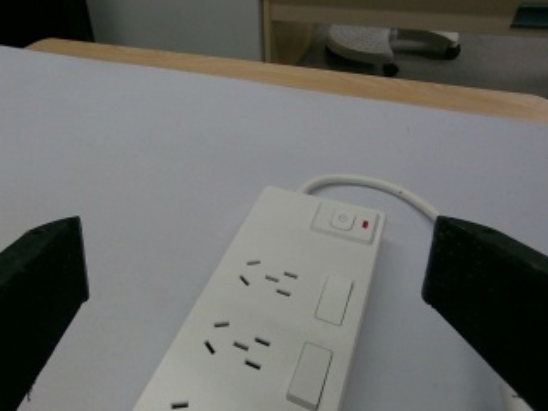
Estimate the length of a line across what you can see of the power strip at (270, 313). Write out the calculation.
Physical size: about 8.3 cm
Edges: (202, 296), (356, 336)
Apparent size = sqrt((356 - 202)^2 + (336 - 296)^2) = 159 px
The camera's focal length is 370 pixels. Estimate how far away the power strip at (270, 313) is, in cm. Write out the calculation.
Distance from the camera = focal length * physical size / apparent size = 370 * 8.3 / 159 = 19.3 cm
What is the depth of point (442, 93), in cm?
42.0
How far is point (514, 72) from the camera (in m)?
1.538
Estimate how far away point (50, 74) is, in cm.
52.9
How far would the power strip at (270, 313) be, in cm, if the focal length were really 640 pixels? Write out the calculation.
Distance from the camera = focal length * physical size / apparent size = 640 * 8.3 / 159 = 33.4 cm
